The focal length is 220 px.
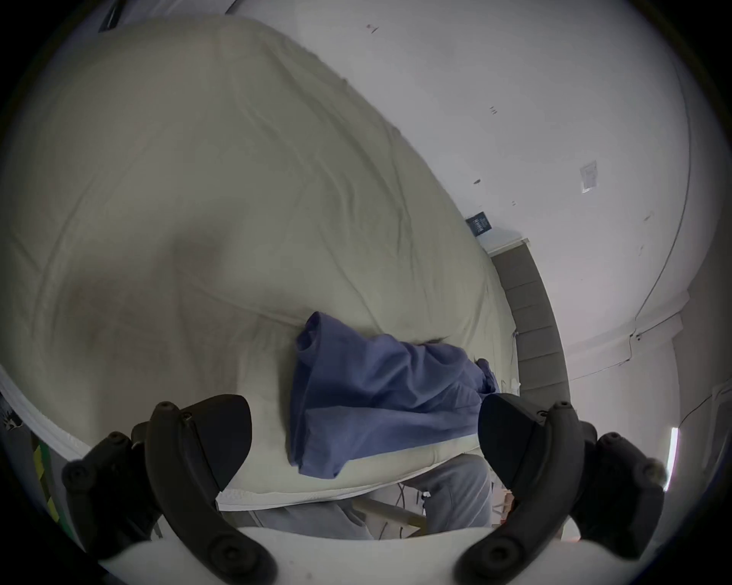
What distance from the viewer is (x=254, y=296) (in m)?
0.141

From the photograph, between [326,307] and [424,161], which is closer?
[326,307]

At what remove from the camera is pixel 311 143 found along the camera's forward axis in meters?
0.230

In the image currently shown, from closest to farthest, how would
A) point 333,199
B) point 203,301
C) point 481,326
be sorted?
point 203,301 < point 333,199 < point 481,326

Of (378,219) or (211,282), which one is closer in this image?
(211,282)

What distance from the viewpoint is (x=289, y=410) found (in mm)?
134

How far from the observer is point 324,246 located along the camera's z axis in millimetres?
206

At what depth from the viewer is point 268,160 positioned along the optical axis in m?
0.177

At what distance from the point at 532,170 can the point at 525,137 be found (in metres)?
0.216

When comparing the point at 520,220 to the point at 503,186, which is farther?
the point at 520,220

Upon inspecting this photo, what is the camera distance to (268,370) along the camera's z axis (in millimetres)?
134

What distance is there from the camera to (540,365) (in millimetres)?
853

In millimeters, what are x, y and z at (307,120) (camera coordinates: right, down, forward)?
(-83, -242, 234)

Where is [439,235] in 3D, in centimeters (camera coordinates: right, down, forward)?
(17.2, -13.6, 48.3)

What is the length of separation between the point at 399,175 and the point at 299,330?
395 millimetres

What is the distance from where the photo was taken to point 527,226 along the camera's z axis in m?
1.193

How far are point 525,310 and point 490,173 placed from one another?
2.655 feet

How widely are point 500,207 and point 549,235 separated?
0.538m

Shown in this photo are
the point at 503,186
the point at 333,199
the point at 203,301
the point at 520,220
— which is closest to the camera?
the point at 203,301

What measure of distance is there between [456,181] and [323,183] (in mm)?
1111

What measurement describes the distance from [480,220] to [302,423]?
4.874ft

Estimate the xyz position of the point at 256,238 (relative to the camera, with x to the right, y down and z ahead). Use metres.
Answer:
(-0.086, -0.043, 0.153)

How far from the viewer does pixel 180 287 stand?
10.3cm
